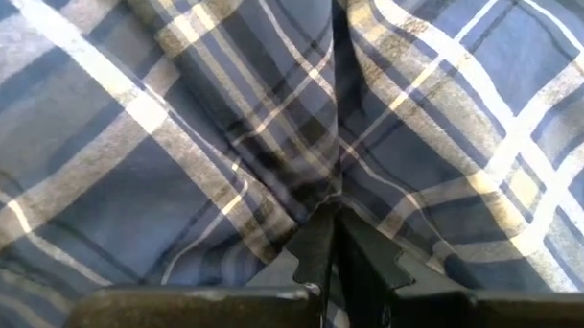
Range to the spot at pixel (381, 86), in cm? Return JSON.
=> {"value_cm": 8.6}
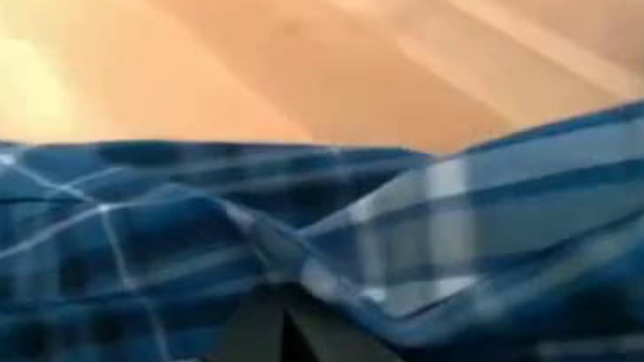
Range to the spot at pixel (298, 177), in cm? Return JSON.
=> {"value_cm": 14.3}
